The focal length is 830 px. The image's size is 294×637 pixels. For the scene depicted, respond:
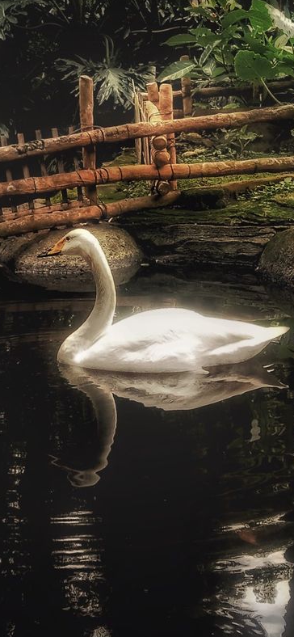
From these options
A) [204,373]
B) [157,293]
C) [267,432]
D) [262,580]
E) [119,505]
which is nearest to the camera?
[262,580]

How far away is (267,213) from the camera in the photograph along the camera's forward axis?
4586 mm

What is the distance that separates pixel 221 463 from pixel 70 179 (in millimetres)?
2599

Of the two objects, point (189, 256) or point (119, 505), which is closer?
point (119, 505)

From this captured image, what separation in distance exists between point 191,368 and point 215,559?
106cm

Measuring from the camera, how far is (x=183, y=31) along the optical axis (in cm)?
621

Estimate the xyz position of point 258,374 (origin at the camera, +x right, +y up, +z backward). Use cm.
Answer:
(38, -19, -285)

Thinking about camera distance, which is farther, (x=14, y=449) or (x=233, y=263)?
(x=233, y=263)

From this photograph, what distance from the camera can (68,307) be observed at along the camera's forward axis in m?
3.73

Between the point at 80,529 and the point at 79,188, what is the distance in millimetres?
3027

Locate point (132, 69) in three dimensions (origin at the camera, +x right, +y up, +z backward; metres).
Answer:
(-0.11, 1.77, -5.81)

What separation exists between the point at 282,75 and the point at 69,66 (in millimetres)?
1580

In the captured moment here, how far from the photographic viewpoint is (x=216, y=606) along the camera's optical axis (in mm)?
1630

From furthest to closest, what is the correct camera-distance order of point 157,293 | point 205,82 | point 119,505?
point 205,82 → point 157,293 → point 119,505

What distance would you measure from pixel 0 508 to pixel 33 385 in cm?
82

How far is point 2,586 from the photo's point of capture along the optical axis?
5.69 feet

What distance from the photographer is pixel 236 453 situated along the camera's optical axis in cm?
227

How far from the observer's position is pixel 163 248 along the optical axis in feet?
15.2

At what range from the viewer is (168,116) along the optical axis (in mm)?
4674

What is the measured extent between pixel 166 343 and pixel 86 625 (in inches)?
51.1

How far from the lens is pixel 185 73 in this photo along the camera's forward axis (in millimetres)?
5345

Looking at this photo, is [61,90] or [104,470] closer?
[104,470]

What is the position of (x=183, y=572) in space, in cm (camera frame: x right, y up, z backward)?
(7, -51, -174)
